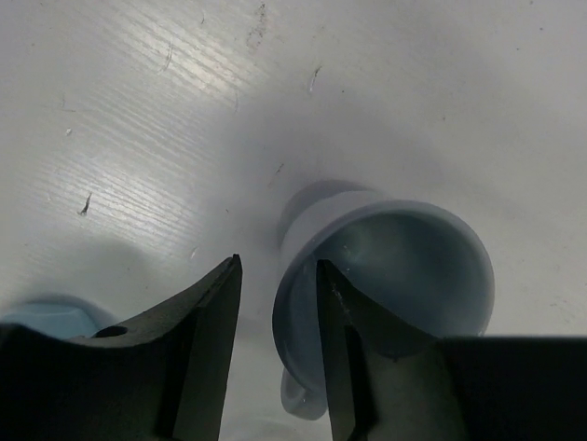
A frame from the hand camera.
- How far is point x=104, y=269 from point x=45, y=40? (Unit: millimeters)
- Just about 122 mm.
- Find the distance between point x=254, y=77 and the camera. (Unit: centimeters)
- I'd say 19.4 cm.
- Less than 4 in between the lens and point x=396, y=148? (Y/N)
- N.
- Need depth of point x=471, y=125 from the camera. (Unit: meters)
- Roughly 0.219 m.
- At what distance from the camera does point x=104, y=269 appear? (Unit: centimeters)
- It's about 21.2 cm away.
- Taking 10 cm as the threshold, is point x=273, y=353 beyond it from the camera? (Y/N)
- Y.
